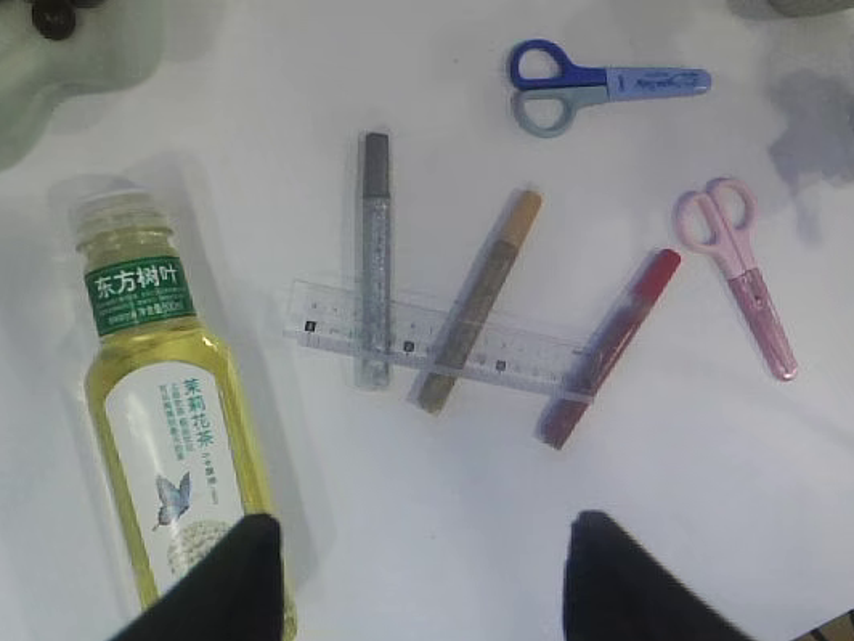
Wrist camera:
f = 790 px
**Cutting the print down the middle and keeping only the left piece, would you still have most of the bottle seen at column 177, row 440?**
yes

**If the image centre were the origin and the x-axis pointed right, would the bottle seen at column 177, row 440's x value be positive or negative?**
negative

